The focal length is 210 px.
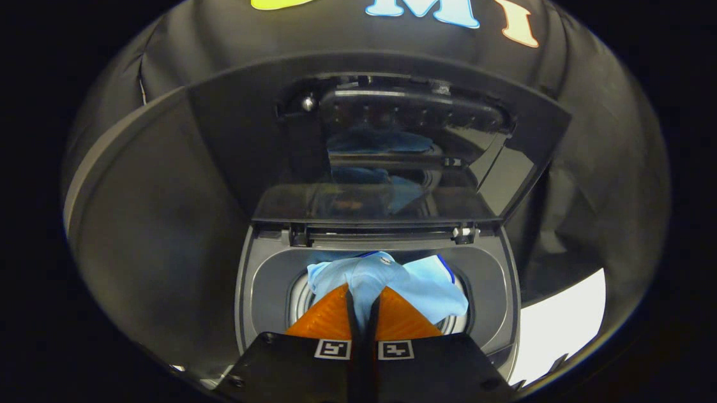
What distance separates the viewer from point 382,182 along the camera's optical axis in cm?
19.4

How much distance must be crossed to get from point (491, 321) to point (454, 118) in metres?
0.27

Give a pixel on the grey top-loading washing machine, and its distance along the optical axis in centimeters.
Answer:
[261,282], 22.4 centimeters

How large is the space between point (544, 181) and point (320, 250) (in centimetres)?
90.5

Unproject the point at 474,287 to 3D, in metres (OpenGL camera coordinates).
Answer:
(0.166, -0.144, -0.246)

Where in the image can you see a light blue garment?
(395, 282)

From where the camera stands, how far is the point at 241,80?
4.30 inches

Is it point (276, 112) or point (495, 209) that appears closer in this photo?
point (276, 112)

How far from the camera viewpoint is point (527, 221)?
73.0 cm

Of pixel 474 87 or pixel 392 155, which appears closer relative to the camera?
pixel 474 87

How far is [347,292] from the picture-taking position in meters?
0.13

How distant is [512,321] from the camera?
0.16m

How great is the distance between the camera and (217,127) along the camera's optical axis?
13.9cm

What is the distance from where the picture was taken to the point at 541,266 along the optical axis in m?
0.58

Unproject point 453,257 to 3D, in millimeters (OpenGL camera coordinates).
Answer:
(131, -89, -260)

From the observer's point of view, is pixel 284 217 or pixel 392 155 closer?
pixel 392 155

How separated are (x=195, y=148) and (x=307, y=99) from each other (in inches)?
5.95

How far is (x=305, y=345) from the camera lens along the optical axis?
0.06 meters

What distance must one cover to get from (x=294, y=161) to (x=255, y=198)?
0.08m
